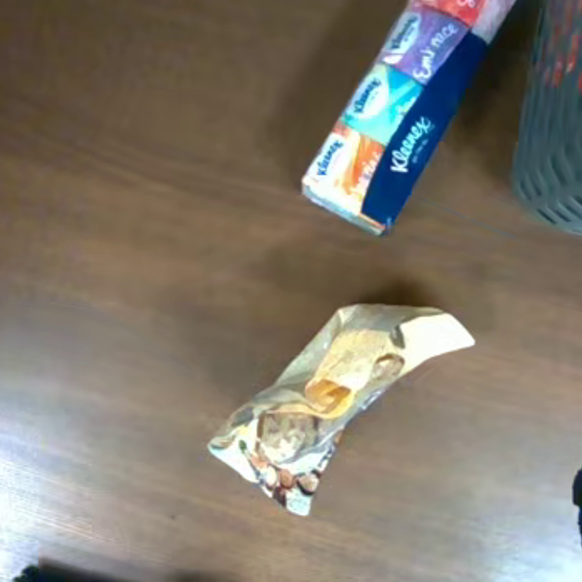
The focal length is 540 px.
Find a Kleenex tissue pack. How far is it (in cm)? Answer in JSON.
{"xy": [414, 90], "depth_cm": 38.9}
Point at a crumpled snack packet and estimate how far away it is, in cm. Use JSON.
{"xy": [331, 397], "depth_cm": 36.8}
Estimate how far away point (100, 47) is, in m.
0.455
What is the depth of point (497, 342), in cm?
44.0
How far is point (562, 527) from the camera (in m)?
0.432
